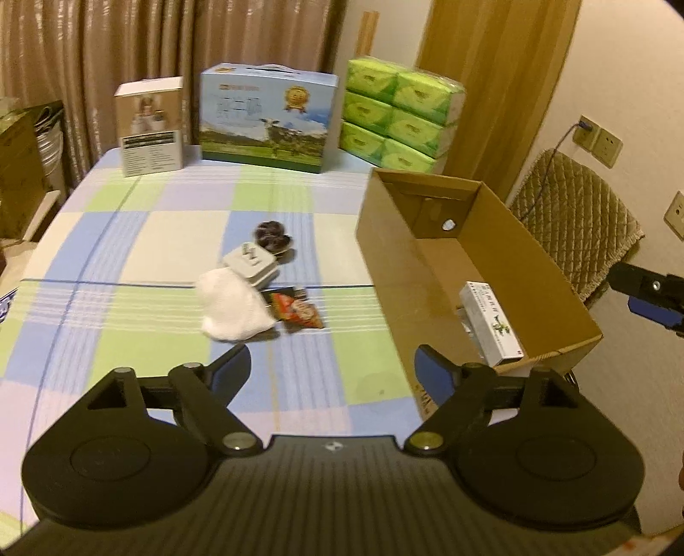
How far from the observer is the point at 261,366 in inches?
13.09

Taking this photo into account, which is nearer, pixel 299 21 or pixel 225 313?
pixel 225 313

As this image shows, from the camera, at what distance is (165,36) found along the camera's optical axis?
3.093 feet

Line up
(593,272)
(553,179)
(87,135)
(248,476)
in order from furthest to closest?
(87,135) → (553,179) → (593,272) → (248,476)

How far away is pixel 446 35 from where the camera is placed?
571 mm

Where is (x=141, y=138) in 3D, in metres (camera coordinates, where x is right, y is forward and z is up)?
(-0.374, 0.498, 0.258)

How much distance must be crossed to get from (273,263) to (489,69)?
0.757 meters

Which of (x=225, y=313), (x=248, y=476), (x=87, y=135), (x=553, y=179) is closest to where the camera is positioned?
(x=248, y=476)

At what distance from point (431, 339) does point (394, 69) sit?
576 mm

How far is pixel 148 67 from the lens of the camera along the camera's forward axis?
1017 mm

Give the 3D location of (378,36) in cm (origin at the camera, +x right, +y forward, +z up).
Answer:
(14.2, 80.0, 74.0)

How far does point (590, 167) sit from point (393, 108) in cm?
59.6

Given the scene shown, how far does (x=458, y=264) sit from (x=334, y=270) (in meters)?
0.222

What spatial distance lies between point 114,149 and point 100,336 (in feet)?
1.831

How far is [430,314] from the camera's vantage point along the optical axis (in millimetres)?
298

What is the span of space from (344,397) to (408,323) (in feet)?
0.353

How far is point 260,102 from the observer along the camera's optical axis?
54.6 cm

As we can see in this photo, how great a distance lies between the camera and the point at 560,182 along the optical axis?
711 mm

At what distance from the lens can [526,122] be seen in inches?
30.90

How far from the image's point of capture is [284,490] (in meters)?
0.046

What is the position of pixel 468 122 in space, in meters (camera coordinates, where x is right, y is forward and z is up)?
(0.374, 0.758, 0.411)

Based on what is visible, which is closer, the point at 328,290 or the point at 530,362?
the point at 530,362

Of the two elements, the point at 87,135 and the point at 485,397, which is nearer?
the point at 485,397
